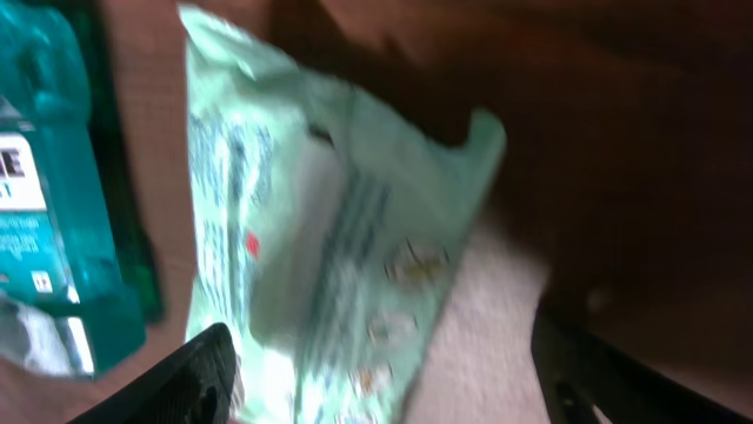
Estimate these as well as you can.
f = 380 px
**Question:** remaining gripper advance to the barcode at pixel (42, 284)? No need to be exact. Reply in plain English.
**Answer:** The axial distance from the jaws to the barcode at pixel (42, 284) is 0.04 m.

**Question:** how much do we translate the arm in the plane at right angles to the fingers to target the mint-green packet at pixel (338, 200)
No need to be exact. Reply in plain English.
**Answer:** Aligning the claw with the mint-green packet at pixel (338, 200) in the gripper frame takes 0.01 m left and 0.04 m up.

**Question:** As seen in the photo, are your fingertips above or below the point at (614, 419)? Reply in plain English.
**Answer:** The fingertips appear above the point at (614, 419) in the photo.

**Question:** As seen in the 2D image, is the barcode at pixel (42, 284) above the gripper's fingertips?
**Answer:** Yes.

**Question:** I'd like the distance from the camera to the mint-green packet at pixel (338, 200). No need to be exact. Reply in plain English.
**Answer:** From the viewpoint of this photo, the mint-green packet at pixel (338, 200) is 0.09 m away.

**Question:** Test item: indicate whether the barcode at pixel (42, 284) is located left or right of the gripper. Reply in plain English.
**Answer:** With the gripper as reference, the barcode at pixel (42, 284) sits to the left.

